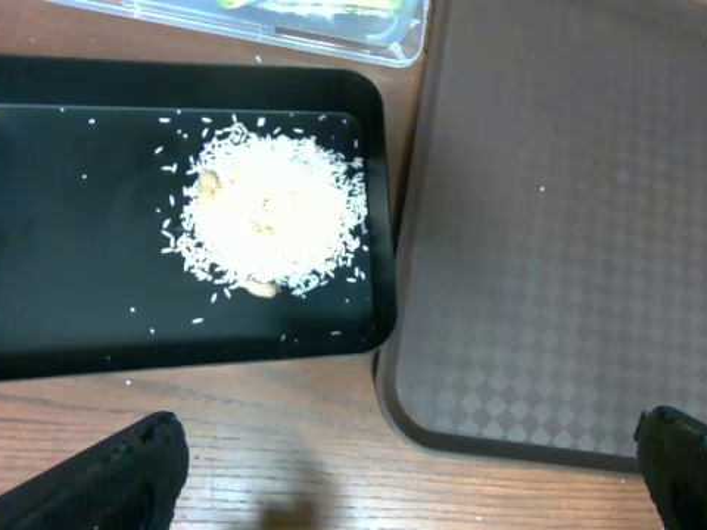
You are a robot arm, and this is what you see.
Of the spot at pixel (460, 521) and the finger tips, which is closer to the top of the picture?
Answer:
The finger tips
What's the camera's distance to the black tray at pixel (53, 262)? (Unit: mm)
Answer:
294 mm
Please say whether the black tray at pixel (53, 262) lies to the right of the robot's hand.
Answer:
No
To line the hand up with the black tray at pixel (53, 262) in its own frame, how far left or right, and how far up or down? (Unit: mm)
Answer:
Left: 220 mm, down: 55 mm
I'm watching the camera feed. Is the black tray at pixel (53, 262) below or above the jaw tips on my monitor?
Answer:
Above
